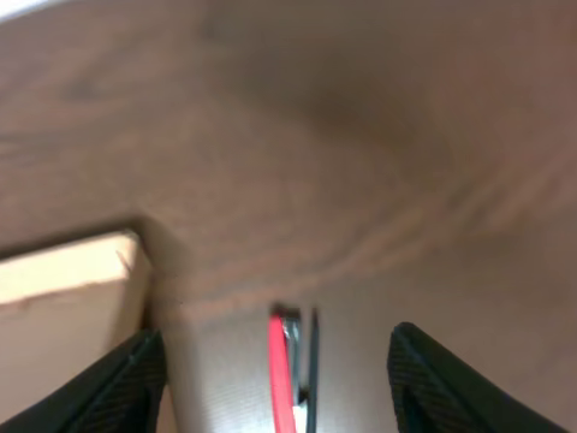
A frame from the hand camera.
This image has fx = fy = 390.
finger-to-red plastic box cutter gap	25.4 centimeters
